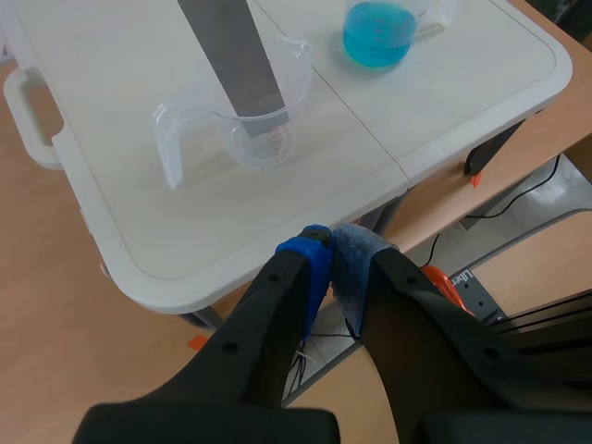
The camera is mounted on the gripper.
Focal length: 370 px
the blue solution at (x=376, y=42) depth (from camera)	0.37 m.
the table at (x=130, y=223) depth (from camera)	0.31 m.
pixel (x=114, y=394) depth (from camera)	0.46 m.
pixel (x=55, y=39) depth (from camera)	0.40 m.
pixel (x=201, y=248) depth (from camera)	0.31 m.
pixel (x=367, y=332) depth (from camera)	0.11 m.
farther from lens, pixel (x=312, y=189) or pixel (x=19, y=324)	Pixel (x=19, y=324).
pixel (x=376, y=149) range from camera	0.35 m.
